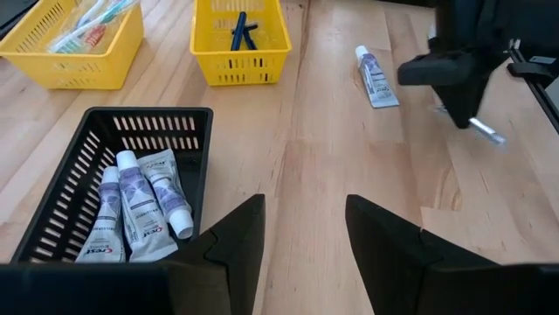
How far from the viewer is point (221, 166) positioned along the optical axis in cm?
28.9

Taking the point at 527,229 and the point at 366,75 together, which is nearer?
the point at 527,229

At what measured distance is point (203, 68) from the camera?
0.33 m

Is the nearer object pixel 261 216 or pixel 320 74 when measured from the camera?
pixel 261 216

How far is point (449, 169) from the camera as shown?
30.5 centimetres

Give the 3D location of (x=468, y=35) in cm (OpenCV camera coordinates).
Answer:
(17.4, -11.6, 26.1)

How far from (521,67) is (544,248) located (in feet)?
0.96

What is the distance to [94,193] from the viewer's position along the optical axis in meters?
0.24

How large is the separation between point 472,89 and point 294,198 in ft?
0.70

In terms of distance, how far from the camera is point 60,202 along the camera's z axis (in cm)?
20.9

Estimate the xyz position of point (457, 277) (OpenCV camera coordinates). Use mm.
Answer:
(31, 21, 49)

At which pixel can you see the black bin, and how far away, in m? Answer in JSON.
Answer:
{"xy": [52, 219], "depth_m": 0.201}

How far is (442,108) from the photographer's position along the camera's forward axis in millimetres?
363

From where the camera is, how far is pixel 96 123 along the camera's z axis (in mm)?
253

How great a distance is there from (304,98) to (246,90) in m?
0.07

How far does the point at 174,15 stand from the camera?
45.5 cm

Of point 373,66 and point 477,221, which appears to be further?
point 373,66

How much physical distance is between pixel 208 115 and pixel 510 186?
12.58 inches

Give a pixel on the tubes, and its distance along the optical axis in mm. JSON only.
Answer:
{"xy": [131, 210], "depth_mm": 232}
